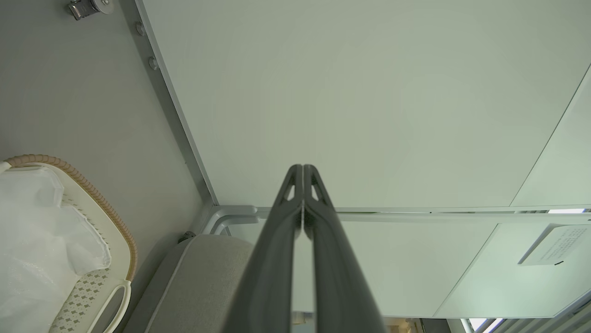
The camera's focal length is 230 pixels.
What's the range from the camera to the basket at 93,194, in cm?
35.0 cm
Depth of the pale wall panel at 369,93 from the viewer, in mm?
608 mm
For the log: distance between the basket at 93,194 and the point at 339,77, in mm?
570 mm
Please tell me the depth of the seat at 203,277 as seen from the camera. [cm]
58.2 cm
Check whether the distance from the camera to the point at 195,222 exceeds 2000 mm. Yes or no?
No
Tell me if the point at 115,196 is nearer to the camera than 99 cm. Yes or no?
Yes
